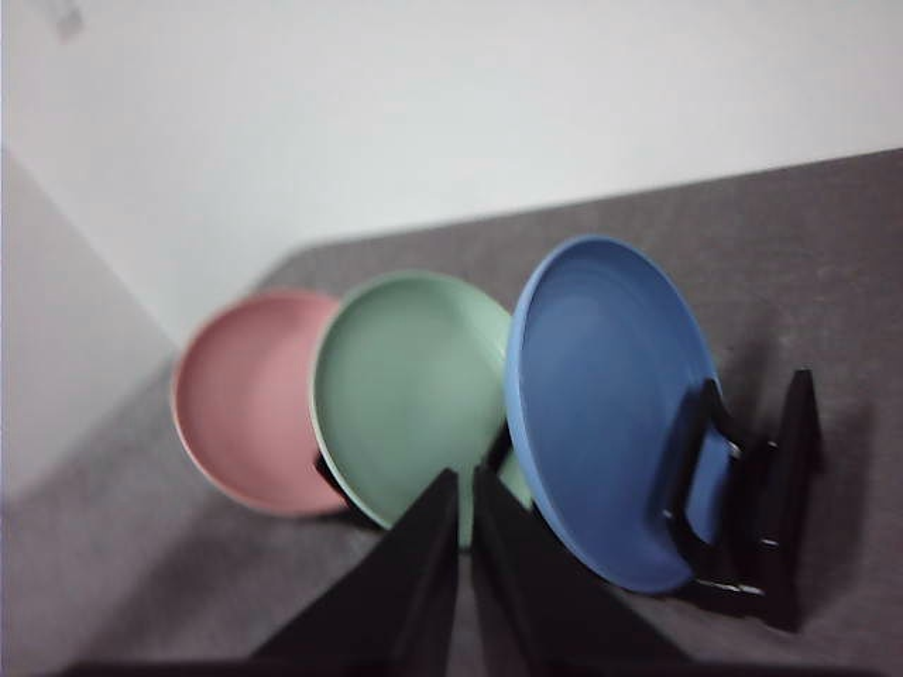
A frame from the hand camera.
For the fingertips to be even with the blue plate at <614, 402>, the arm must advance 9.4in.
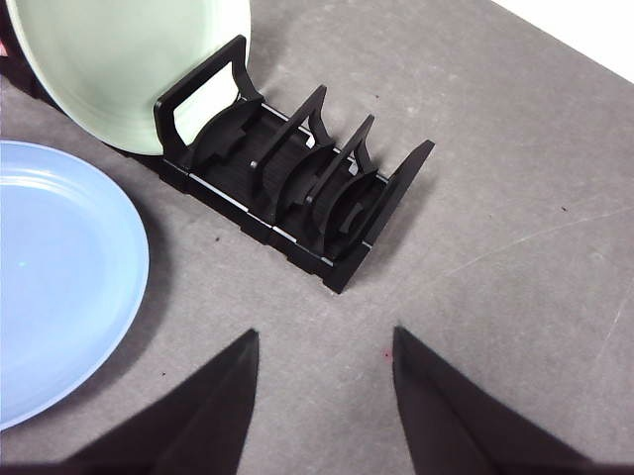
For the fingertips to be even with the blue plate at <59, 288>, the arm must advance 6.3in.
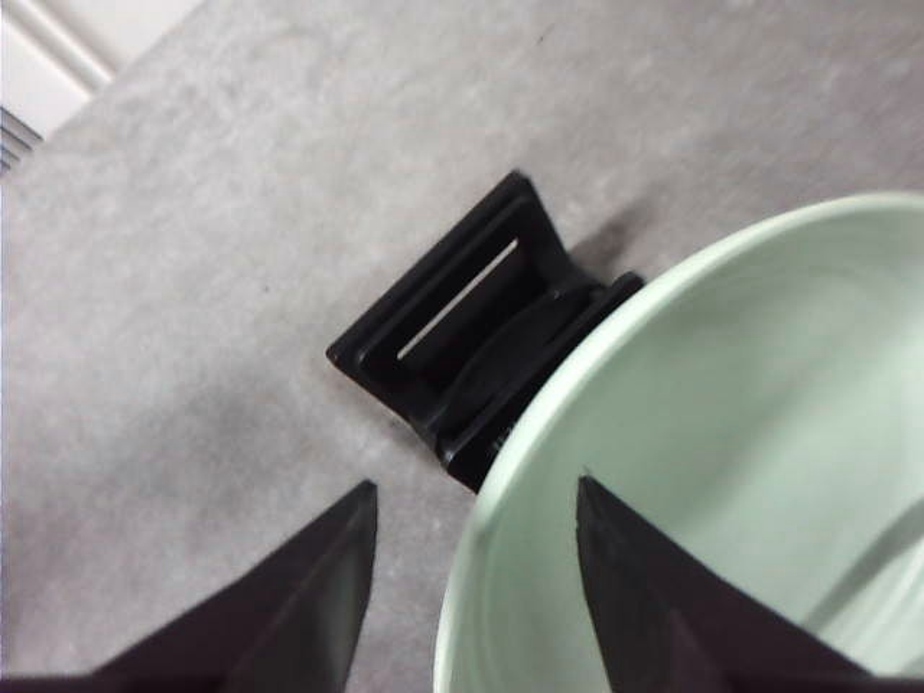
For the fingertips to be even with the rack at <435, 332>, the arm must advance 6.6in.
